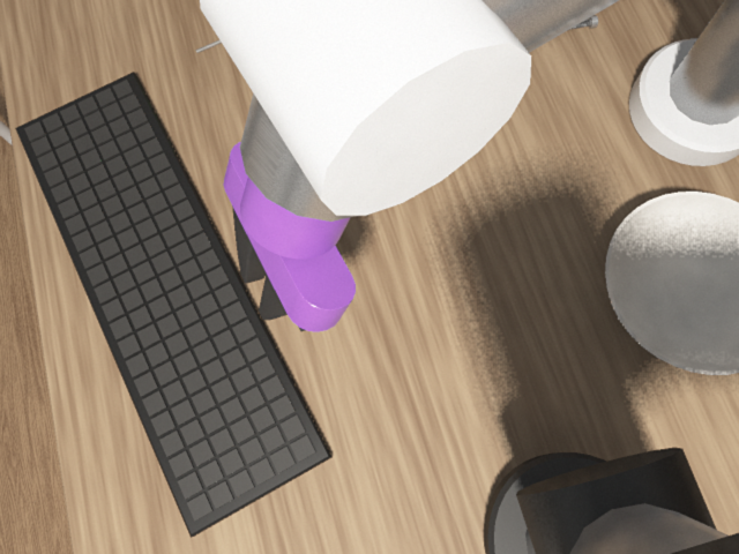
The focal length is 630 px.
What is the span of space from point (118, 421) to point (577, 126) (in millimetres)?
512

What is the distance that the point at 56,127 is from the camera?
24.40 inches

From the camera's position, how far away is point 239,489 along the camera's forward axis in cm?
51.3

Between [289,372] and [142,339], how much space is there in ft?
0.435

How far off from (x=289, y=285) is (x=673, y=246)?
40.3cm

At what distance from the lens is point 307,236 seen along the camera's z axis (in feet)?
1.015

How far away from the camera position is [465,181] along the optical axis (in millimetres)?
604

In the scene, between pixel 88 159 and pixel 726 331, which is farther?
pixel 88 159

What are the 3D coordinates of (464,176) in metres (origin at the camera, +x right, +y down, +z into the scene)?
(0.092, -0.098, 0.606)

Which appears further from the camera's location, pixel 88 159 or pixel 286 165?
pixel 88 159

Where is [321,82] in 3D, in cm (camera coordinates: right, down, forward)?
(-1.6, -6.4, 20.6)

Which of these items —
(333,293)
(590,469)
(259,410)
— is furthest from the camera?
(259,410)

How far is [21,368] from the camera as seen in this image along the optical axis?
150.7 centimetres

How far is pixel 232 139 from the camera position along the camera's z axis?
2.059 ft

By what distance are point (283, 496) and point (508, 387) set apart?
0.701ft

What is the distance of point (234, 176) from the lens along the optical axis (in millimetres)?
350

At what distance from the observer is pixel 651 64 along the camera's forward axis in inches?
23.39

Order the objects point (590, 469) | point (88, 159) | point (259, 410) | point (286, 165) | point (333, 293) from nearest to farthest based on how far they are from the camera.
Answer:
point (286, 165) → point (333, 293) → point (590, 469) → point (259, 410) → point (88, 159)

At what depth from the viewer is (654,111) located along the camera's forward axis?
0.579 meters

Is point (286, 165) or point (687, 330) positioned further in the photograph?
point (687, 330)

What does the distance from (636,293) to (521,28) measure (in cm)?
38.8

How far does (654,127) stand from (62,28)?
61.6cm

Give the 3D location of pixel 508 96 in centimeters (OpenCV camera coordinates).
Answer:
(5.4, -7.0, 24.3)
